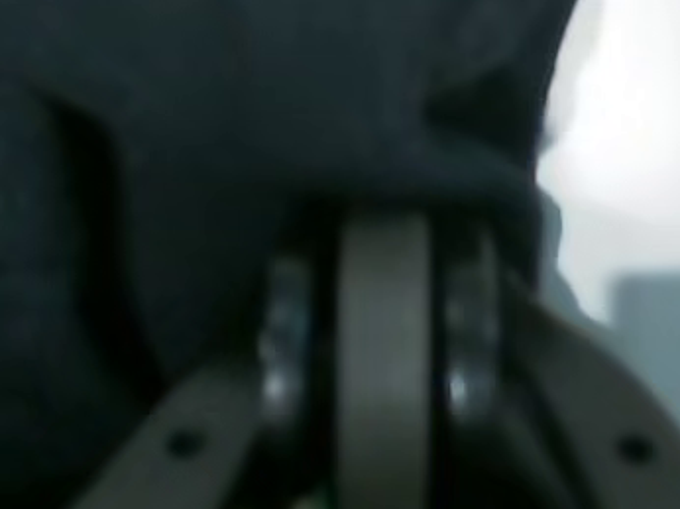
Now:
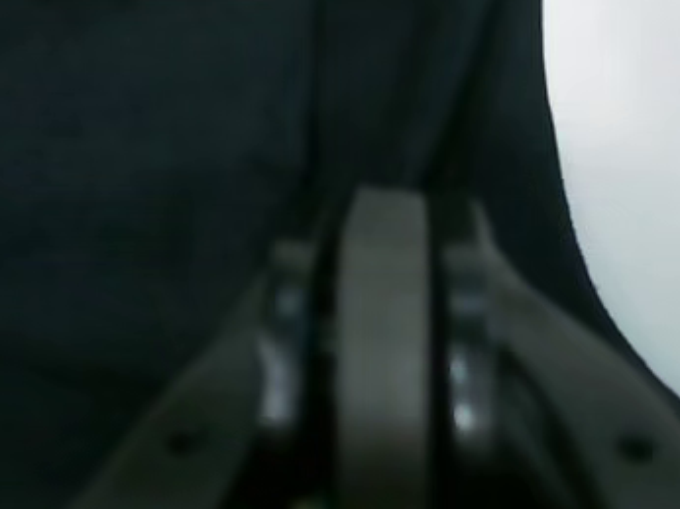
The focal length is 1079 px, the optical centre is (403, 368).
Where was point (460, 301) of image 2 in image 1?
on the gripper
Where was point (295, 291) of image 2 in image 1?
on the gripper
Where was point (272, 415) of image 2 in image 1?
on the gripper
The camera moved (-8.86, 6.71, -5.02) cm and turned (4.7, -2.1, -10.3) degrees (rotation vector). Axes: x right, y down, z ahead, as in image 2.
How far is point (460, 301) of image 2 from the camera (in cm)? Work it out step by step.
Match in image 1: it moves with the camera, so can't triangulate
Depth ≈ 9.8 cm
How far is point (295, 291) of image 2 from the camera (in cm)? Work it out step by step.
Match in image 1: it moves with the camera, so can't triangulate
Depth ≈ 10.1 cm
